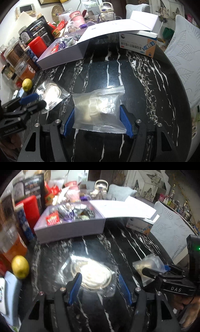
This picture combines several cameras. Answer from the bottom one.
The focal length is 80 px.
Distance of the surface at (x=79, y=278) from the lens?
0.101 m
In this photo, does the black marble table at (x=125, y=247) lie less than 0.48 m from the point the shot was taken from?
yes
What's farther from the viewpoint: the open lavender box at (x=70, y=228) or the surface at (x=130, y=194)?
the surface at (x=130, y=194)
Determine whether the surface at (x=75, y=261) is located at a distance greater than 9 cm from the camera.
yes
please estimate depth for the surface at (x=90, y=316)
0.111 m
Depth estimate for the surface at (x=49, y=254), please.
0.180 m
